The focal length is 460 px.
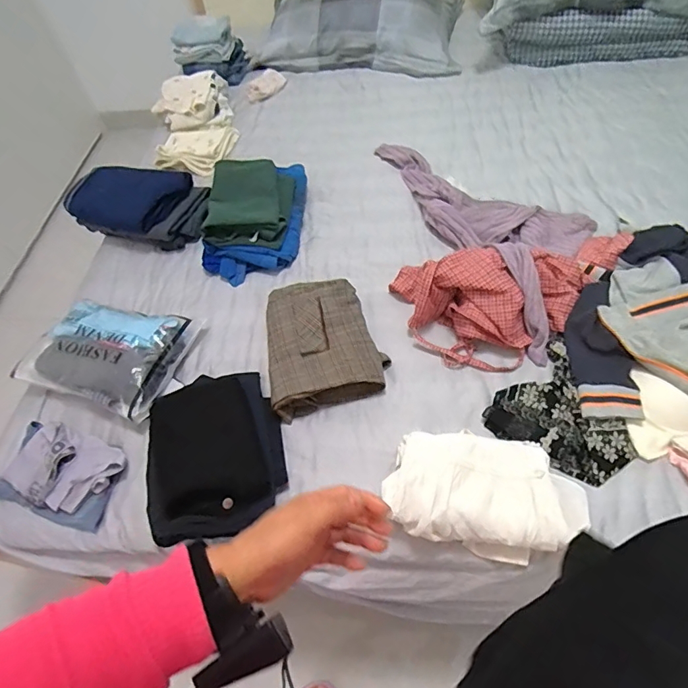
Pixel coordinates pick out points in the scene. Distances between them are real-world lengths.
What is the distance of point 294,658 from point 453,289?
5.193 ft

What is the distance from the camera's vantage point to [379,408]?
0.873 metres

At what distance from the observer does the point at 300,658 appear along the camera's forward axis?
1728mm

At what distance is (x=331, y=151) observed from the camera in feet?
4.606

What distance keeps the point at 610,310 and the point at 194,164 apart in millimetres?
1167

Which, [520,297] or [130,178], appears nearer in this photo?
[520,297]

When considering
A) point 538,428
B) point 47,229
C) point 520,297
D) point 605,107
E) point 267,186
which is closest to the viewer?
point 538,428

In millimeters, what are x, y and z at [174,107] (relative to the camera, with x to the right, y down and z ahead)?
(-546, -765, 1487)

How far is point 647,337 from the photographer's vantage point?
0.840m

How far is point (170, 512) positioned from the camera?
2.309 feet

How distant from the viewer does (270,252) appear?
1.095m

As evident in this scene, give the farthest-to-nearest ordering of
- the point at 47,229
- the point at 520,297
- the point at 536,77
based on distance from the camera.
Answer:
the point at 47,229, the point at 536,77, the point at 520,297

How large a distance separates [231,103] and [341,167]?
540mm

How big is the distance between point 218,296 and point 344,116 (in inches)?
31.76

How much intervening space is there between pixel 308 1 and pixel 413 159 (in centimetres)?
86.9

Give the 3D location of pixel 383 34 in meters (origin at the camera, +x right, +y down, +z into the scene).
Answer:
(0.139, -1.076, 1.600)

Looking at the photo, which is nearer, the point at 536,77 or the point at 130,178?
the point at 130,178

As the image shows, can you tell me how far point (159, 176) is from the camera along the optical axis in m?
1.152

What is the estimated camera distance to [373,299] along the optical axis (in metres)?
1.025

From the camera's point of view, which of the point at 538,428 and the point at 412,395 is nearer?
the point at 538,428

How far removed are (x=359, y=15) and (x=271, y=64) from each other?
0.354 metres

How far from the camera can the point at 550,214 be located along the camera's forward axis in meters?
1.108

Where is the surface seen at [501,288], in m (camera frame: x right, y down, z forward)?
(0.300, -0.106, 0.879)
